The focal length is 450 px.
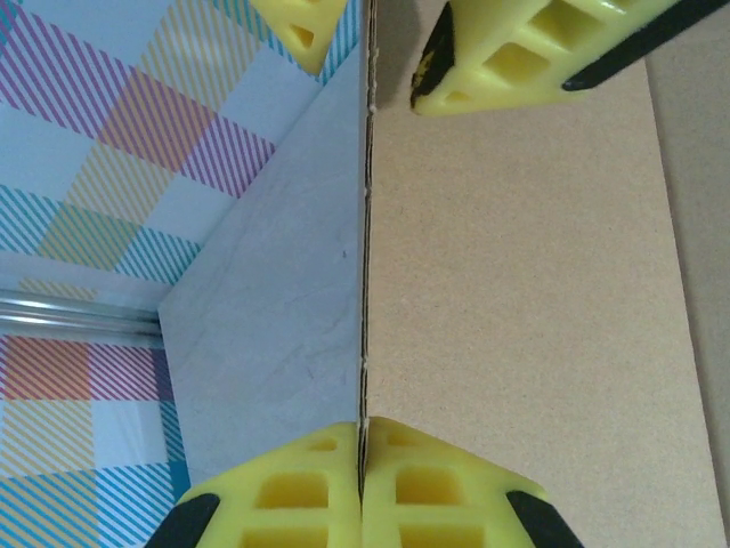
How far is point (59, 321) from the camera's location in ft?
1.883

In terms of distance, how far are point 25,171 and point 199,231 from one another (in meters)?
0.194

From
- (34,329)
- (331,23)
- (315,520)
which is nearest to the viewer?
(315,520)

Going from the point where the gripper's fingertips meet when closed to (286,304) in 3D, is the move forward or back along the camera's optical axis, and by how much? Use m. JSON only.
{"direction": "forward", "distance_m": 0.362}

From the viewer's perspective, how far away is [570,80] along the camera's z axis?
0.082 meters

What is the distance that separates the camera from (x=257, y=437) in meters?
0.442

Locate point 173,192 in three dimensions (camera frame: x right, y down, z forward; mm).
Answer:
(-218, -98, 526)

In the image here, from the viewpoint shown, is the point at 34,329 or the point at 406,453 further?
the point at 34,329

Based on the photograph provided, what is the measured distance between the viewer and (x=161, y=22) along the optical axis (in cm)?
39.3

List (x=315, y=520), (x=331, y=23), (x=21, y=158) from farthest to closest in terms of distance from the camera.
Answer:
(x=21, y=158) → (x=331, y=23) → (x=315, y=520)

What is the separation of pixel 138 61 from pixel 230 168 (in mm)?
150

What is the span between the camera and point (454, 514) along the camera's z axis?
2.30 inches

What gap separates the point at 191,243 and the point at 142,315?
0.148 metres

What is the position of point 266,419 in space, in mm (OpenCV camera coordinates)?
(-90, 141, 438)

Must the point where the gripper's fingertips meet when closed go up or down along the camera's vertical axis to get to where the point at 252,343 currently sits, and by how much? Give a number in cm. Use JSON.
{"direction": "down", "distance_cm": 3.7}

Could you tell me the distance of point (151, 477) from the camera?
0.536m

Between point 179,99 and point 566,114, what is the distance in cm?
36.1

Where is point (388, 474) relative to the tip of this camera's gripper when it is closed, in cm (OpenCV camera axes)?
(0.4, -0.5, -2.4)

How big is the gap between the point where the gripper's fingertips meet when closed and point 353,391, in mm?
290

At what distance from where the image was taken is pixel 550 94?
0.284 feet

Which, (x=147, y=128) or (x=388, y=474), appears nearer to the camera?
(x=388, y=474)

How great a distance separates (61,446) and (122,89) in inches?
15.28

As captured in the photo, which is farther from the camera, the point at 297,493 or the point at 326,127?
the point at 326,127

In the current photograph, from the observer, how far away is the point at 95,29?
37.8cm

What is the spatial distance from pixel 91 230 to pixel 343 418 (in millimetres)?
377

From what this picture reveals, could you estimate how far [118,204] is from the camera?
1.674 feet

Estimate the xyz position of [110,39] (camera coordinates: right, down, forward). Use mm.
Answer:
(-217, -206, 387)
